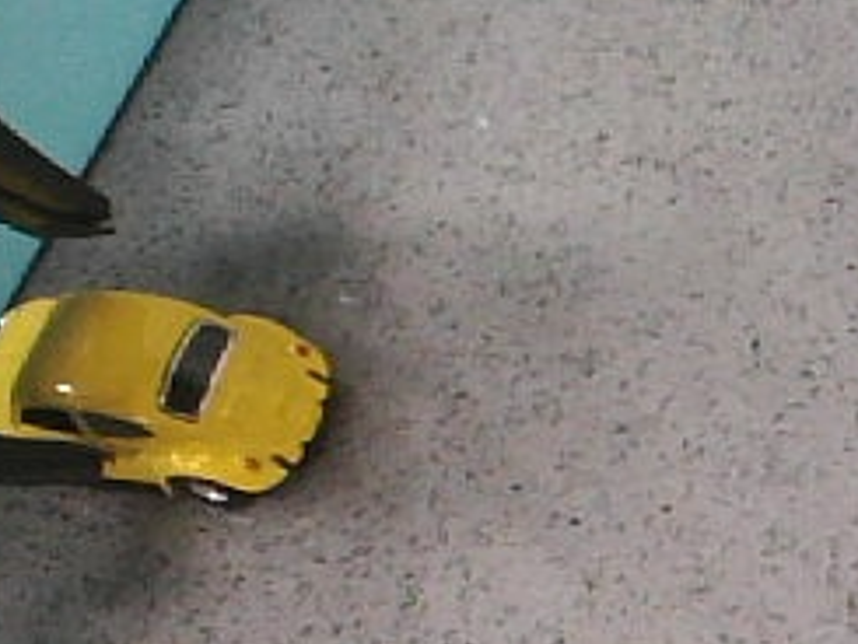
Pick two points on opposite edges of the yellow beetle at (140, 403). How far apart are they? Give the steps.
Real size ≈ 4.6 cm
Opposite edges: (123, 482), (164, 298)
Size in the image = √((164 − 123)² + (482 − 298)²) = 189 px
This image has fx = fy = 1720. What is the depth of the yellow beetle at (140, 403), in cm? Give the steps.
Distance = focal length × real size ÷ size in the image = 1720 × 4.6 ÷ 189 = 41.9 cm
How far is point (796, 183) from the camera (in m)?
0.43
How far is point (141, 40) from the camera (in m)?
0.53
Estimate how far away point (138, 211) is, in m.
0.50
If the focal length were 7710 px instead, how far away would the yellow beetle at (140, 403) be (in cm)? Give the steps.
Distance = focal length × real size ÷ size in the image = 7710 × 4.6 ÷ 189 = 187.7 cm
